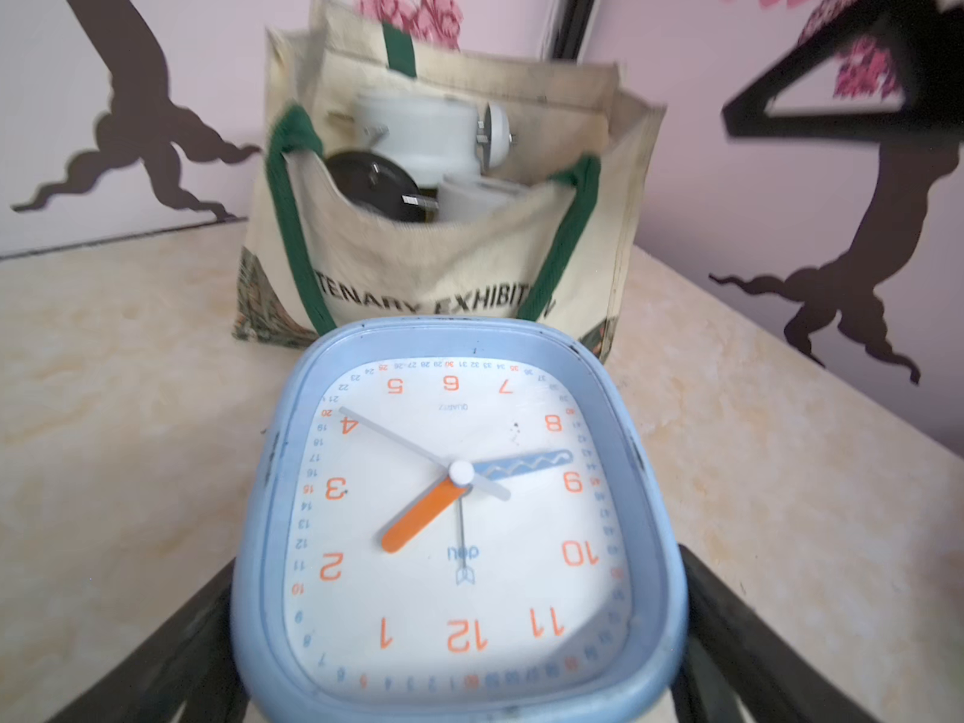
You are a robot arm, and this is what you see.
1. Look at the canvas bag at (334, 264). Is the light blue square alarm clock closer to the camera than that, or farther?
Closer
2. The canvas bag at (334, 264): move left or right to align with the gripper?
Right
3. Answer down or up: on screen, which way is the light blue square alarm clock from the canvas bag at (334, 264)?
Down
